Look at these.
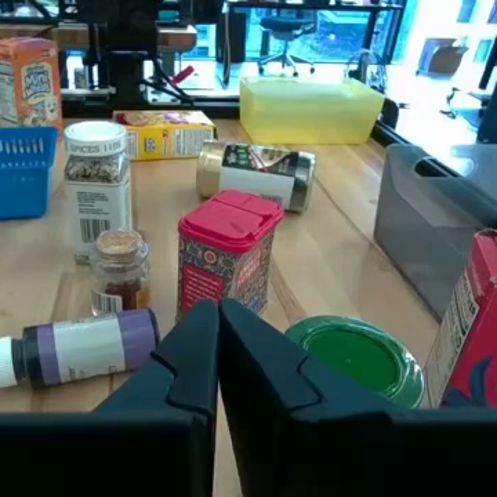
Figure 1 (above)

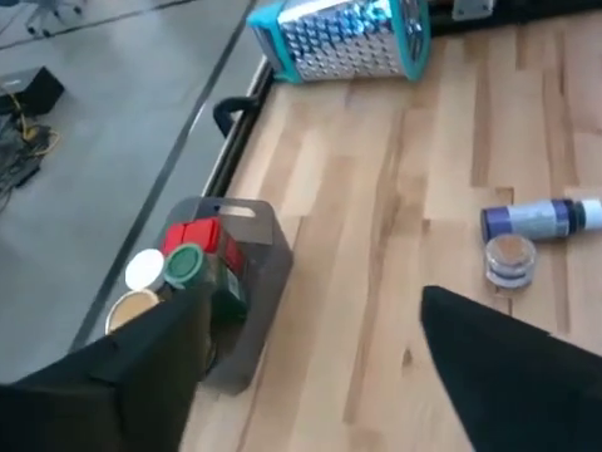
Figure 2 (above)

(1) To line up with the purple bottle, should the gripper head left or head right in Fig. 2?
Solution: right
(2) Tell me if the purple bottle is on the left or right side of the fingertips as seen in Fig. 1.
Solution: left
